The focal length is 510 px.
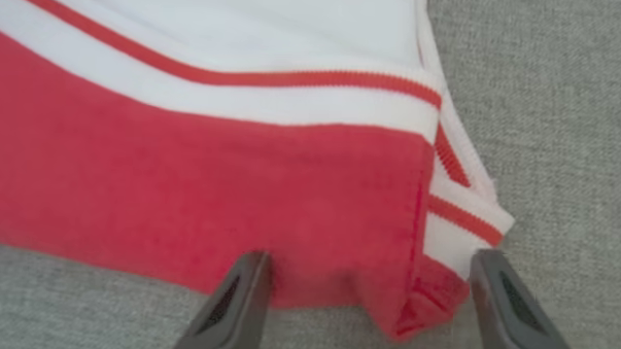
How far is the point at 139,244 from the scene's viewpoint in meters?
0.116

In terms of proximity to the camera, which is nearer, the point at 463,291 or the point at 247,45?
the point at 463,291

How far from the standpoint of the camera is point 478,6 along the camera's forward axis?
0.456ft

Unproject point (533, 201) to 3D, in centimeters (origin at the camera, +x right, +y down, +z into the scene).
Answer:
(5.1, 0.6, 11.2)

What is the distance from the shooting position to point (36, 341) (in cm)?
11.5

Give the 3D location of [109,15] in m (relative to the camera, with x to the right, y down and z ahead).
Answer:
(-0.047, -0.037, 0.130)

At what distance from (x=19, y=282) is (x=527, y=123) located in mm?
124

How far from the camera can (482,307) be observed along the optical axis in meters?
0.090

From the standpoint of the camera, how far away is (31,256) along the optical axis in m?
0.123

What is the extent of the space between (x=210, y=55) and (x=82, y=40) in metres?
0.033

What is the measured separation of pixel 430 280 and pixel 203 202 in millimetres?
52

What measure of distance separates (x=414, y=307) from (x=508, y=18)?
3.40 inches

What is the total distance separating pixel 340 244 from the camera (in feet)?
0.332

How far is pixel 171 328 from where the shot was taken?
112mm

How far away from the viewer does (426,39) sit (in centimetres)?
12.9

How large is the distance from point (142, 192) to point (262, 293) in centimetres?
3.9

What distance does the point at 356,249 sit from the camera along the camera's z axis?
0.099 m

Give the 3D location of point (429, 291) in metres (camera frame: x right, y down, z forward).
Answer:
(0.024, 0.024, 0.099)

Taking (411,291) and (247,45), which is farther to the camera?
(247,45)

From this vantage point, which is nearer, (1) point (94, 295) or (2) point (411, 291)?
(2) point (411, 291)

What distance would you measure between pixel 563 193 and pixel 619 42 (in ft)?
0.163
